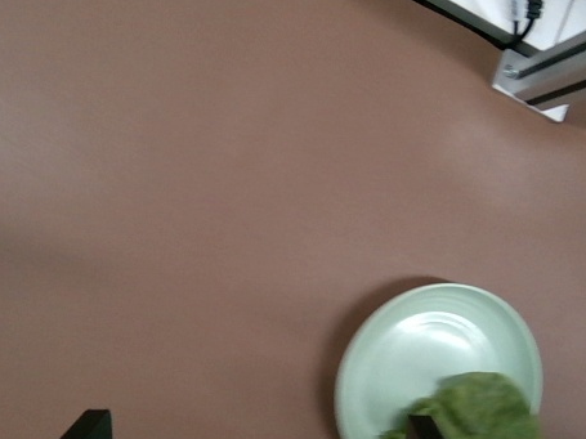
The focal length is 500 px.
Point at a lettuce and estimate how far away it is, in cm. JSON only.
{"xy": [483, 416], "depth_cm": 46.3}
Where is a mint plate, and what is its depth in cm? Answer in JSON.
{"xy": [423, 345], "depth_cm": 46.4}
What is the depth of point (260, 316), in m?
0.440
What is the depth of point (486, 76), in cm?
46.9
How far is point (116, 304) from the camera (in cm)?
41.6
